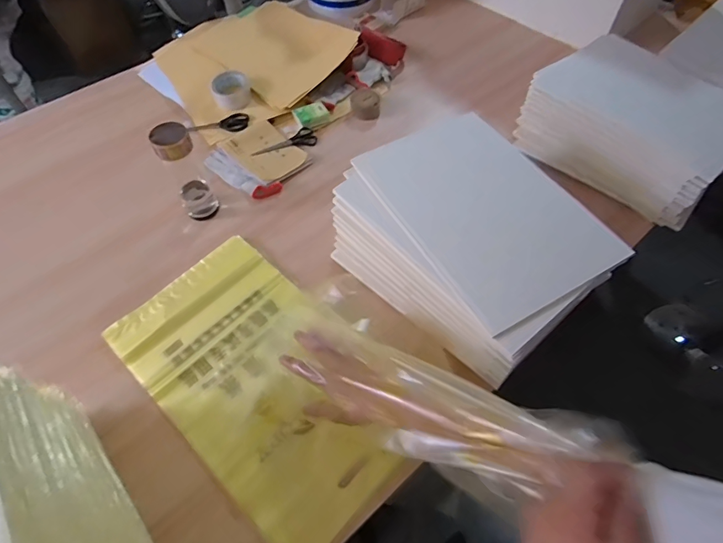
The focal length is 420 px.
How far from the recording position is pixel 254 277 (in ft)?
2.542

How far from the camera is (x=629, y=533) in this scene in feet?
1.009

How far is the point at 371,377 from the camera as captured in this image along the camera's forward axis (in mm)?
521

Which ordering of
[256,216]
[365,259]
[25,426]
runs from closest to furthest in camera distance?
[25,426] → [365,259] → [256,216]

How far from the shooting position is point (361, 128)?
3.294 feet

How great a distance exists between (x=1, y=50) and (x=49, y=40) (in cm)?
40.2

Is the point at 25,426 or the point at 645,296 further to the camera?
the point at 645,296

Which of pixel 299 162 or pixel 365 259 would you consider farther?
pixel 299 162

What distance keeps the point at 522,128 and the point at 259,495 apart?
0.889 meters

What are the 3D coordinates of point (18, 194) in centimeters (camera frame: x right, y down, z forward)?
(-85.0, -19.0, 104.1)

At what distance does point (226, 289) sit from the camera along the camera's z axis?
76.5 cm

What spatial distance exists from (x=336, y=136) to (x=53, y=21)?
2115 mm

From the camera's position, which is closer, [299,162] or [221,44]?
[299,162]

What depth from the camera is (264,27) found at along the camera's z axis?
110.3 cm

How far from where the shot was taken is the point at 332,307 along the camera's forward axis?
0.604 m

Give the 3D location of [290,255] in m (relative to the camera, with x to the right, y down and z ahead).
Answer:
(-0.155, -0.034, 0.910)

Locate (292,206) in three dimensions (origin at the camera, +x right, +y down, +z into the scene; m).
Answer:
(-0.149, -0.140, 0.908)

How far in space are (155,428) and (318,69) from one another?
2.843 ft

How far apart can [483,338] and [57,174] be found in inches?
43.35

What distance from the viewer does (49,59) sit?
7.254ft

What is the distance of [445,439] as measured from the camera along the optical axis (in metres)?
0.458

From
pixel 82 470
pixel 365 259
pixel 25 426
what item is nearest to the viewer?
pixel 25 426

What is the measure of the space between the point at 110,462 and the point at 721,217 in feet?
4.805
